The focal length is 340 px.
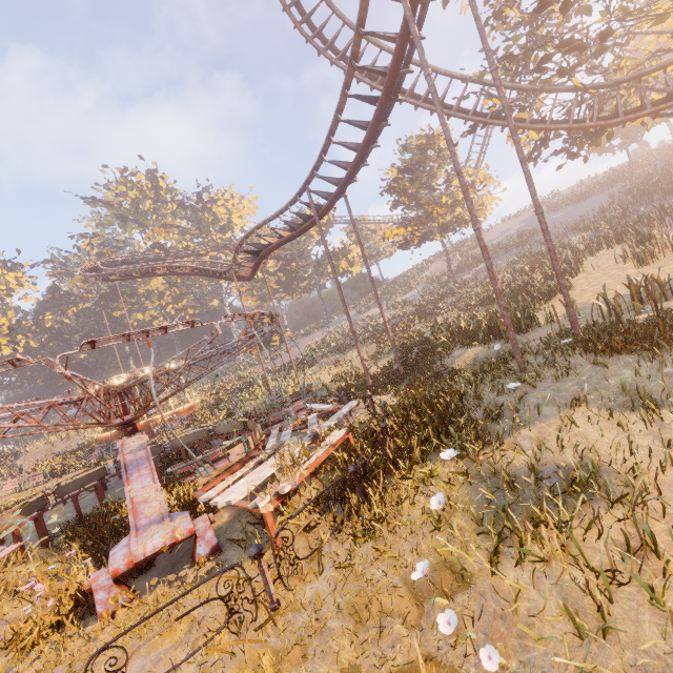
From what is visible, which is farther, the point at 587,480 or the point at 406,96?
the point at 406,96

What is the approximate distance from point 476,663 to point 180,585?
4.45 meters

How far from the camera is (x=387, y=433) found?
24.3ft

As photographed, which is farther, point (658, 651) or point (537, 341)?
point (537, 341)

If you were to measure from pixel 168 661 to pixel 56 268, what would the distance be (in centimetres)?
9913

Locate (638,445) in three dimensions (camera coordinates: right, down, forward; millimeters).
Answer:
(4180, 1505, 4652)

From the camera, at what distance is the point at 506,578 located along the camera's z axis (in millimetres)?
3355

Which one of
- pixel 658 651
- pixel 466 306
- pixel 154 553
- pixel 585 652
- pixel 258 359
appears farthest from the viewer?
pixel 258 359

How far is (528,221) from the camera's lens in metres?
53.3

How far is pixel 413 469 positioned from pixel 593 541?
2879 mm

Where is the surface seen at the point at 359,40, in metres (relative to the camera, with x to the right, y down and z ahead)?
(0.69, -9.09, 10.33)

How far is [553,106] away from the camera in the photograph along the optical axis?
52.1 feet

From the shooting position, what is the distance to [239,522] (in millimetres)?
6535

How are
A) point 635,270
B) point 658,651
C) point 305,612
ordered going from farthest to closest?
1. point 635,270
2. point 305,612
3. point 658,651

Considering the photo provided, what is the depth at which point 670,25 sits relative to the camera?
1853cm

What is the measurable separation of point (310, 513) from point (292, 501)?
114 centimetres

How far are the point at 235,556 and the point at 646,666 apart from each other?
518 centimetres

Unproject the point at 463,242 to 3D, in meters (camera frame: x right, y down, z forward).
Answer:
(23.49, -17.45, 62.38)

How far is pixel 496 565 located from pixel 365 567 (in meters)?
1.66

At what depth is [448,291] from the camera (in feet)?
120

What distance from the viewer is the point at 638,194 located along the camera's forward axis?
32.9 metres

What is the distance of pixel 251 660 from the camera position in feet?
11.4

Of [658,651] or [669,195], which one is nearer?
[658,651]
